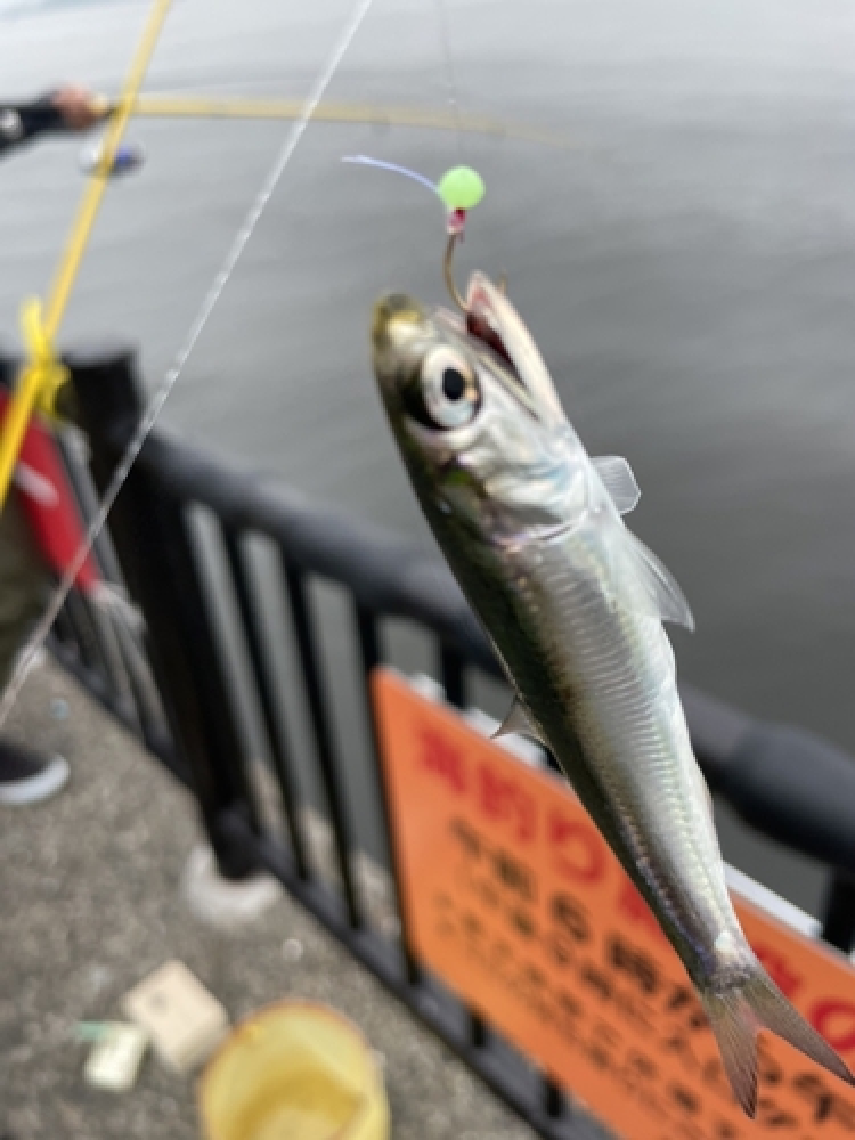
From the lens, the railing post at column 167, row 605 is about 2.10 m away.
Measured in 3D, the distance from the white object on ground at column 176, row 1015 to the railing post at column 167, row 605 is 0.69 m.
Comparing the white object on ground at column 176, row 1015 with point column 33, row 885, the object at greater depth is point column 33, row 885.
